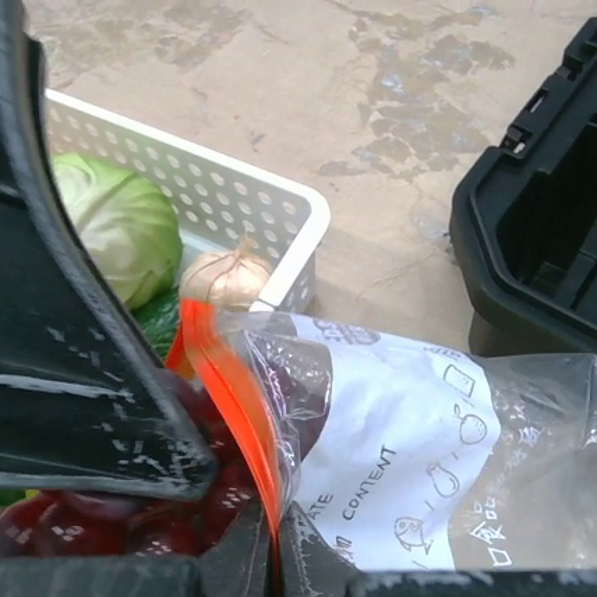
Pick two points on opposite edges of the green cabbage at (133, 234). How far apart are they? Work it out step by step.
Physical size ≈ 7.8 cm
Opposite edges: (86, 156), (166, 289)
Size in the image = sqrt((166 - 86)^2 + (289 - 156)^2) = 155 px
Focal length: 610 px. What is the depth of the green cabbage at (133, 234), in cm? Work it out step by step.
Distance from the camera = focal length * physical size / size in the image = 610 * 7.8 / 155 = 30.7 cm
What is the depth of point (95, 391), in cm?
14.1
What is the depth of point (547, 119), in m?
0.272
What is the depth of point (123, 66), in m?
0.482
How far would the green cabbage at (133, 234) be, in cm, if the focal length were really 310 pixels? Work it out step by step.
Distance from the camera = focal length * physical size / size in the image = 310 * 7.8 / 155 = 15.6 cm
